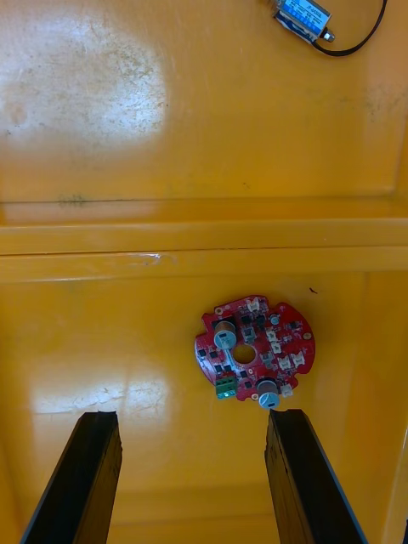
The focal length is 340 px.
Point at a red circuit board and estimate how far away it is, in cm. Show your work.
Location: (280, 342)
Opposite edges: (195, 353), (314, 340)
Size in pixels = √((314 − 195)² + (353 − 340)²) = 120 px
Real size ≈ 9.2 cm
Distance = focal length × real size / size in pixels = 340 × 9.2 / 120 = 26.1 cm
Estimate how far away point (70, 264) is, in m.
0.177
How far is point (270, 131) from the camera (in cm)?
22.2
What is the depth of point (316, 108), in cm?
22.0
